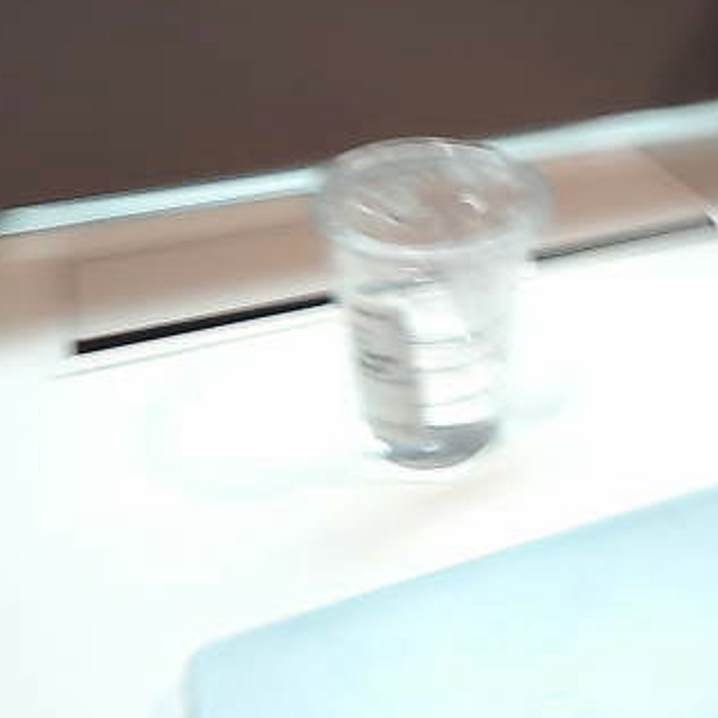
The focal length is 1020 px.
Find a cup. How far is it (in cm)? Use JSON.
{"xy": [431, 221], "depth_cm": 37.6}
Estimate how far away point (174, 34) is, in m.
0.579
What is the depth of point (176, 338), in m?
0.518
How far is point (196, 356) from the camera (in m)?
0.506
